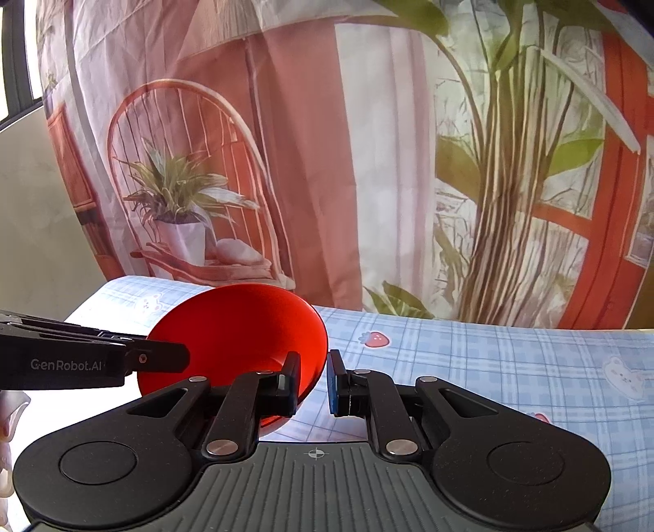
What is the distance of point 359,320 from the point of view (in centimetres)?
34.9

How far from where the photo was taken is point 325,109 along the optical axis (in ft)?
0.990

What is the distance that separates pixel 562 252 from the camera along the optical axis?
0.859 feet

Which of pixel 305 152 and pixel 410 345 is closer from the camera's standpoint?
pixel 410 345

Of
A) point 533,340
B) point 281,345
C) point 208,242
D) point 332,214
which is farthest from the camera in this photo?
point 208,242

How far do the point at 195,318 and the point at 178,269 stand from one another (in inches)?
18.05

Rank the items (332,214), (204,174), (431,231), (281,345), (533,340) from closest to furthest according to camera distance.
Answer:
(281,345)
(533,340)
(431,231)
(332,214)
(204,174)

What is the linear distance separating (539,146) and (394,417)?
0.307 metres

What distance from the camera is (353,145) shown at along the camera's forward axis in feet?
1.046

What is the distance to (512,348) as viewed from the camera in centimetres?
26.7

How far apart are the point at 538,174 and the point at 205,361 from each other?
34.8 cm

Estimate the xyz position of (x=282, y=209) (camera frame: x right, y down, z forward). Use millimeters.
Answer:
(-40, -105, 416)

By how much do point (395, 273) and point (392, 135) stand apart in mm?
182

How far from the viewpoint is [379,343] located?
307 mm

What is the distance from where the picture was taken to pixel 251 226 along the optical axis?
46.0cm

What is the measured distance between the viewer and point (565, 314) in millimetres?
292

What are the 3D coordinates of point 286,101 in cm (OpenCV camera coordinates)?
(-2.9, -21.3, 31.2)

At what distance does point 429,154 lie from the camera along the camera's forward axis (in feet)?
0.946

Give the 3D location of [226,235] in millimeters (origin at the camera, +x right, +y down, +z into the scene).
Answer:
(-139, -82, 491)

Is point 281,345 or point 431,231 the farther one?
point 431,231

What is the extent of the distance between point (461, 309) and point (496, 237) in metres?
0.118

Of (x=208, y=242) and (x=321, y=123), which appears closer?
(x=321, y=123)

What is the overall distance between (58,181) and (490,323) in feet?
4.014
